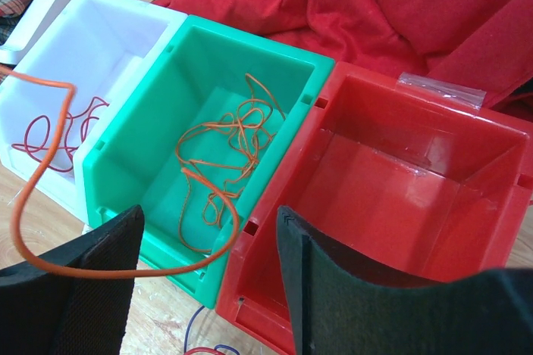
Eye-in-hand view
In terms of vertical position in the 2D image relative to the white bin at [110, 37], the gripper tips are further down.
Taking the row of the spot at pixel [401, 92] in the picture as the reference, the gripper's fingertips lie below it.
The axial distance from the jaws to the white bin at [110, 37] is 23.7 centimeters.
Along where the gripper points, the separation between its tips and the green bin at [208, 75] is 17.3 centimeters.
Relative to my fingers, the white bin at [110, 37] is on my left.
